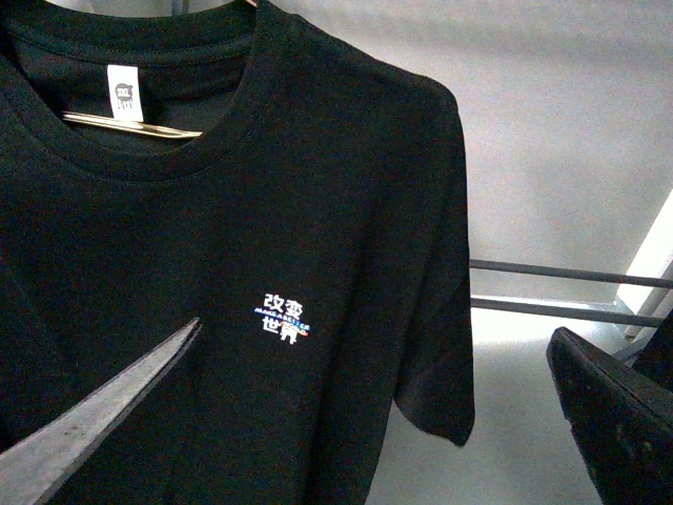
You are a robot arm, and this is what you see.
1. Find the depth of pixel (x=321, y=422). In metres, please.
0.376 metres
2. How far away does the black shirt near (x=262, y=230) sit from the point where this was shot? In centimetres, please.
28.5 centimetres
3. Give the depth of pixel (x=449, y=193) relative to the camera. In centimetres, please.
29.8 centimetres
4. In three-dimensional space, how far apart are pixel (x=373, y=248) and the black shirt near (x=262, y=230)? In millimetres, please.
83 millimetres
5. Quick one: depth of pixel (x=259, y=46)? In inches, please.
9.5 inches
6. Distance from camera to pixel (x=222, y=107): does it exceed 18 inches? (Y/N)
N
